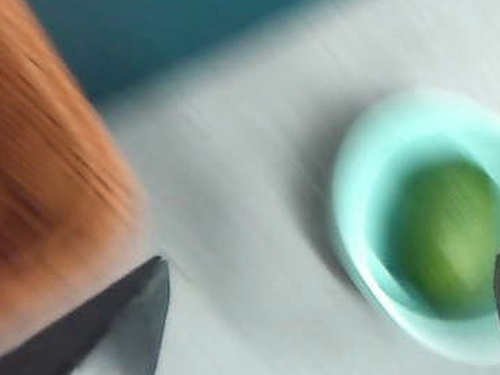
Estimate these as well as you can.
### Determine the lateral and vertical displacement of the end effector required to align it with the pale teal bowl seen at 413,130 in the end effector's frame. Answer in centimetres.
4.3 right / 6.0 down

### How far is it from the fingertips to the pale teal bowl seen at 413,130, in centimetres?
23.6

